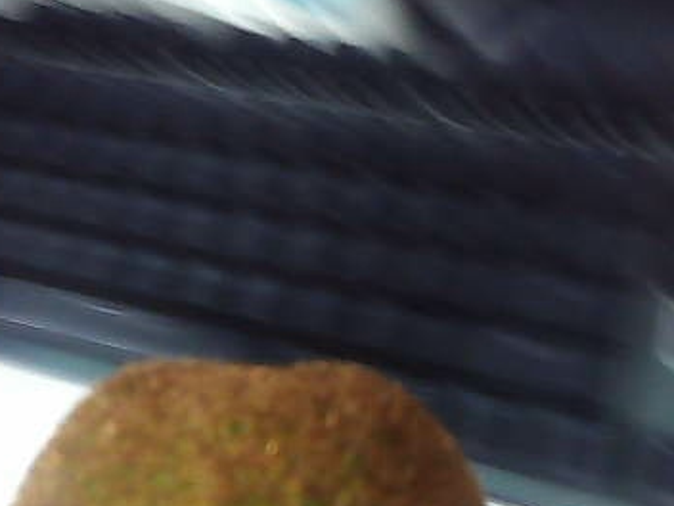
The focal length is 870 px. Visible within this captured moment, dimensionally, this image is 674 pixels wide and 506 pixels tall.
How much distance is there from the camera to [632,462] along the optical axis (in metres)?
0.224

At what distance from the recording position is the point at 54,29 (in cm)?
31.9

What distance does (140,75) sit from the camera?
30.2cm

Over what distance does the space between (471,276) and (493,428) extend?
4.3 centimetres

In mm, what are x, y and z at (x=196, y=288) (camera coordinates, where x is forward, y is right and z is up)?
(267, -43, -11)

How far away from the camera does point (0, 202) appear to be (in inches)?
11.66

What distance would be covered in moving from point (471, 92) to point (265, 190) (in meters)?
0.069

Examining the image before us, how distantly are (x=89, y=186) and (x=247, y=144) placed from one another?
5.6cm

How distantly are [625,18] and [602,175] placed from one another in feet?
0.186

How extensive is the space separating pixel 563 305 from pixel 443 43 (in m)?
0.094

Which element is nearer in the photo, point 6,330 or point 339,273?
point 339,273

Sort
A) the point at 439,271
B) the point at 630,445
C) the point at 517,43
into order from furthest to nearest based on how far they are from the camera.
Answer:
the point at 517,43 > the point at 439,271 > the point at 630,445

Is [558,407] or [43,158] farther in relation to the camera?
[43,158]

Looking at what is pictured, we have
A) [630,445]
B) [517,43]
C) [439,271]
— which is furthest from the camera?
[517,43]

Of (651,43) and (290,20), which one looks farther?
(290,20)

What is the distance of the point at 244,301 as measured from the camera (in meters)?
0.262

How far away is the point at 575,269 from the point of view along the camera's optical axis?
242mm

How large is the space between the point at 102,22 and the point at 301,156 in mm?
97

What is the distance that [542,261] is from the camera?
0.803ft

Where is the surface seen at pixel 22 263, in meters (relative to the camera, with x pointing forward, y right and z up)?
(0.286, -0.104, -0.004)

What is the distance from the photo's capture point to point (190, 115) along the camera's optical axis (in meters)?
0.290

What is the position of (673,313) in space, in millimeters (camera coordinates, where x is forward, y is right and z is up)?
(233, 89, -16)

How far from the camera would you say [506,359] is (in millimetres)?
237
